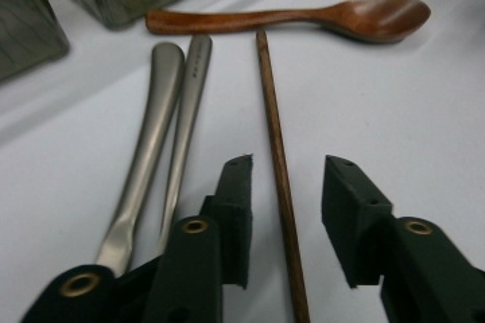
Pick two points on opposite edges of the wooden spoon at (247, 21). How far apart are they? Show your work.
Actual span ≈ 17.4 cm
Edge pixels: (146, 21), (423, 21)
Span in pixels = 423 − 146 = 277 px
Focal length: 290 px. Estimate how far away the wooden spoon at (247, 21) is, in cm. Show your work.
Depth = focal length × actual span ÷ span in pixels = 290 × 17.4 ÷ 277 = 18.2 cm
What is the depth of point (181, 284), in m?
0.052
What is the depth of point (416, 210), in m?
0.141
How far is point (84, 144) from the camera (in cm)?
13.7
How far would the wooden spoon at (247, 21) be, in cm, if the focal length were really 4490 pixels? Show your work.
Depth = focal length × actual span ÷ span in pixels = 4490 × 17.4 ÷ 277 = 282.0 cm
